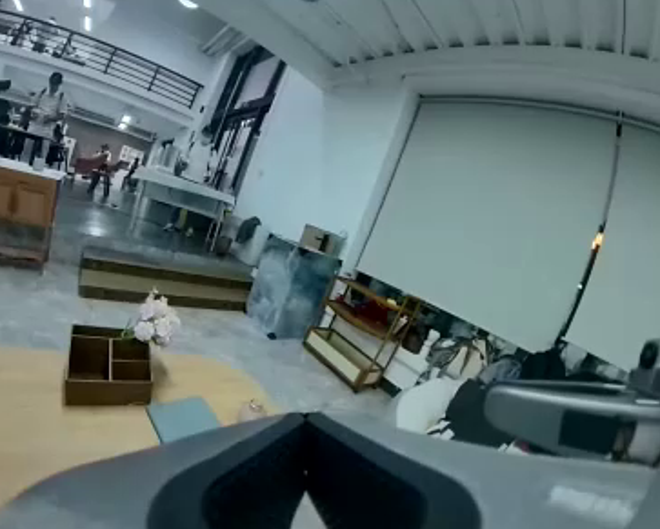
pixel (251, 233) vs pixel (273, 306) nearer camera = pixel (273, 306)
farther from camera (pixel (306, 317) vs pixel (246, 151)) = pixel (246, 151)
pixel (246, 151)–pixel (306, 317) distance = 3.29 m
pixel (355, 164) depth (from camera) = 2.47 m
pixel (457, 46) camera depth = 1.84 m
camera-to-pixel (391, 164) distance = 2.36 m
